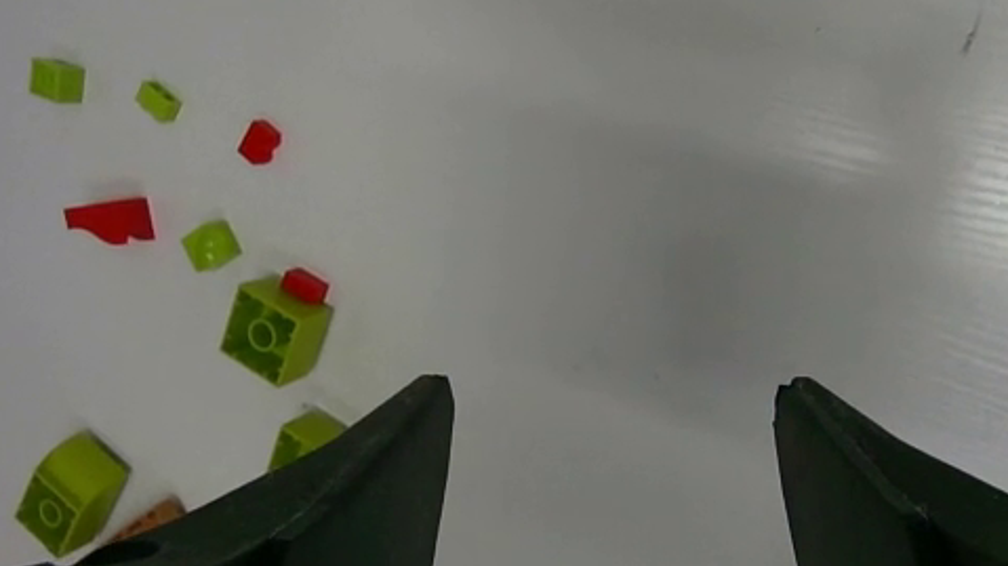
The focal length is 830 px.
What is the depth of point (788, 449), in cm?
14.0
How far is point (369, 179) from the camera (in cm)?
32.6
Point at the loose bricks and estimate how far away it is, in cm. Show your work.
Location: (276, 327)
Edge pixels: (232, 303), (318, 355)
Apparent size = √((318 − 232)² + (355 − 303)²) = 100 px
True size ≈ 3.9 cm
Depth = focal length × true size / apparent size = 830 × 3.9 / 100 = 32.4 cm
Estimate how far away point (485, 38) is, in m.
0.30
